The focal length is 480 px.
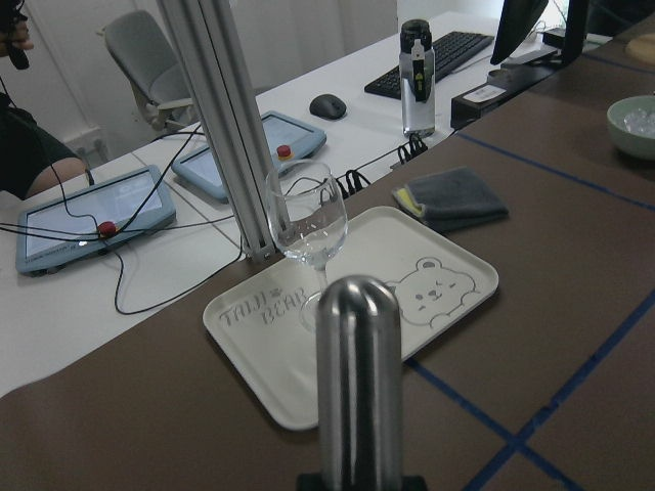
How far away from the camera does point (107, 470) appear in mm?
458

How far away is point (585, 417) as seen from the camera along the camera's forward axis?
43.0 centimetres

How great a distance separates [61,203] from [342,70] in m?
0.840

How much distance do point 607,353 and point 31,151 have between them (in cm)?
132.0

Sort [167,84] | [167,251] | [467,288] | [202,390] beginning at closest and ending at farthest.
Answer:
1. [202,390]
2. [467,288]
3. [167,251]
4. [167,84]

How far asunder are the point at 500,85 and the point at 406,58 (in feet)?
0.807

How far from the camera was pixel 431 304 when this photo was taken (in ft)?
1.808

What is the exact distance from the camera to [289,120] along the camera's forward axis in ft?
3.737

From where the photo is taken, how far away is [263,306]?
58.6 cm

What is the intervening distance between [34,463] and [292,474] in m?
0.264

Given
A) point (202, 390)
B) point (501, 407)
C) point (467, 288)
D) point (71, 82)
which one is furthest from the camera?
point (71, 82)

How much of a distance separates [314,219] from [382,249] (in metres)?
0.214

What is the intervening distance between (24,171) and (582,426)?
4.300 ft

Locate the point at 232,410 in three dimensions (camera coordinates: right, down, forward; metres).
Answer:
(-0.097, 0.166, 0.486)

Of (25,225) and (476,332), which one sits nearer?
(476,332)

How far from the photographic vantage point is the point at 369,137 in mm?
1074

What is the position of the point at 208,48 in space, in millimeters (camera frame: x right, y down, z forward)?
(-118, -197, 469)

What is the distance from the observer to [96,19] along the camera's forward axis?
81.63 inches

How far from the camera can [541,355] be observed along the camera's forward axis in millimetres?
483

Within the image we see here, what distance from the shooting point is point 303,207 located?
1.399 feet

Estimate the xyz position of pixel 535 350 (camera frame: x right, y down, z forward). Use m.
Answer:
(0.213, 0.105, 0.489)

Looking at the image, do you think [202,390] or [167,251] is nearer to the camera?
[202,390]
